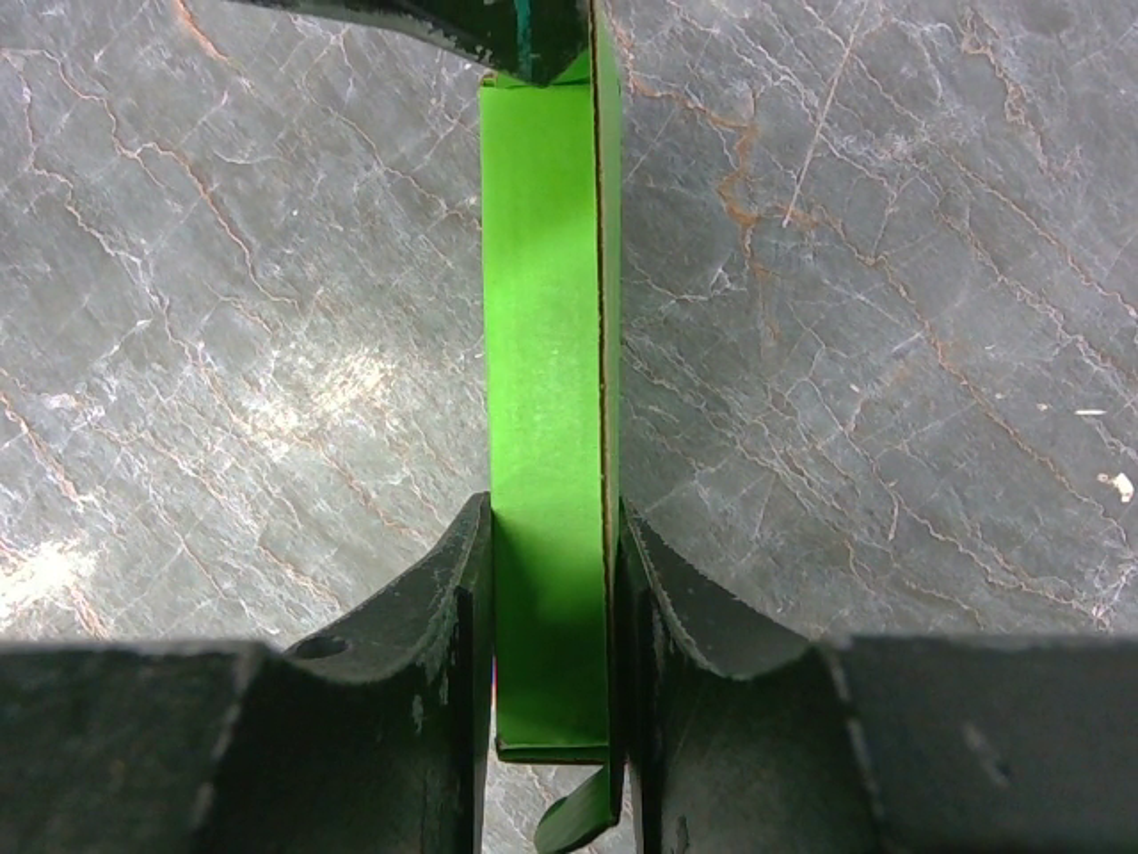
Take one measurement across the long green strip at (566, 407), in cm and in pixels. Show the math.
Actual size: about 2.2 cm
Edges: (489, 407), (612, 407)
Apparent size = 612 - 489 = 123 px
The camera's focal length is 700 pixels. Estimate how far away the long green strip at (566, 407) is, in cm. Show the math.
Distance from the camera = focal length * actual size / apparent size = 700 * 2.2 / 123 = 12.5 cm
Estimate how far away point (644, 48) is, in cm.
20.6
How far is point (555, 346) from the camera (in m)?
0.12
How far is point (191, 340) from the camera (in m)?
0.21
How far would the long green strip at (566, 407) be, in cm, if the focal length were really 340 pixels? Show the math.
Distance from the camera = focal length * actual size / apparent size = 340 * 2.2 / 123 = 6.1 cm
